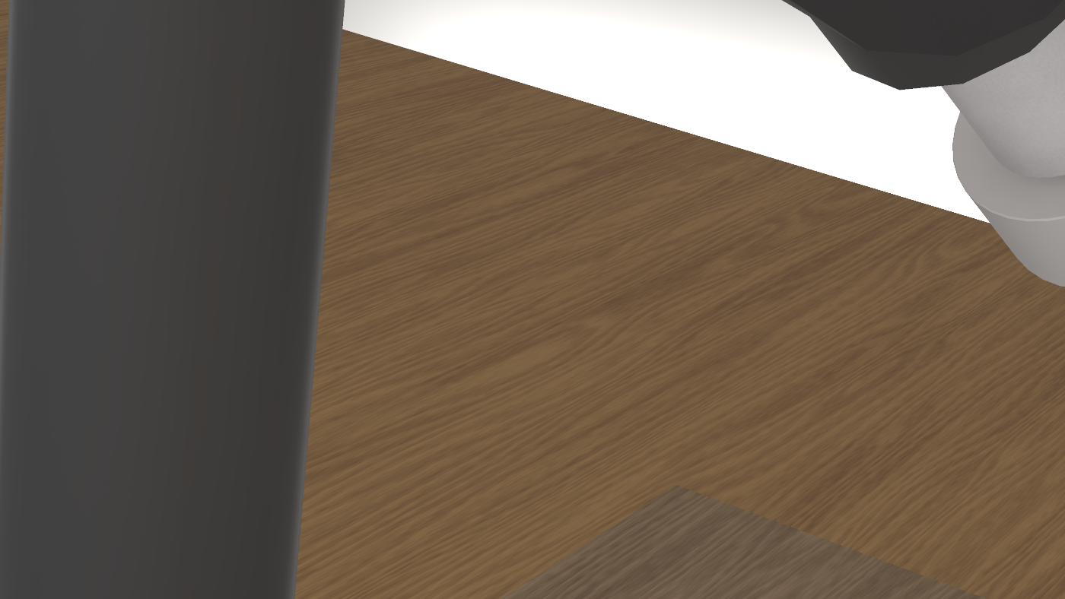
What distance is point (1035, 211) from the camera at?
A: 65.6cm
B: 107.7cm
A
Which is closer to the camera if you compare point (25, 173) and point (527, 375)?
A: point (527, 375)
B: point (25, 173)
B
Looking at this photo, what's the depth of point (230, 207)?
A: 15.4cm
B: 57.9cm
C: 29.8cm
B
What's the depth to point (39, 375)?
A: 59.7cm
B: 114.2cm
A
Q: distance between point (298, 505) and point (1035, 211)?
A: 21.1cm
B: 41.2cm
A
